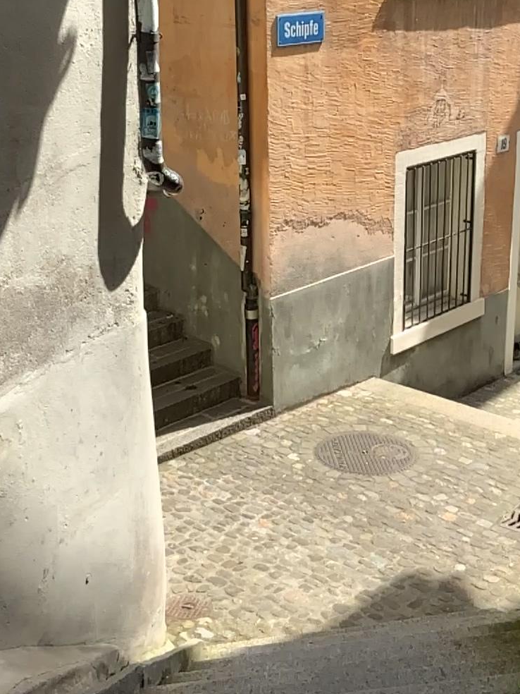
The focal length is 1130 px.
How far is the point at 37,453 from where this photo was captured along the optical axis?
3.79 meters

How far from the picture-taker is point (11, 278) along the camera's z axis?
352 centimetres

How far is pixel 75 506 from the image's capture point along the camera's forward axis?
13.2 ft

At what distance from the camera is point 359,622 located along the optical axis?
180 inches

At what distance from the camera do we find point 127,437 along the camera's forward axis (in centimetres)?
433

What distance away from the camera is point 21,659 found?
3626 mm

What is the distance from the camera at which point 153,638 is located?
4524 millimetres

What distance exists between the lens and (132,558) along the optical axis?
174 inches
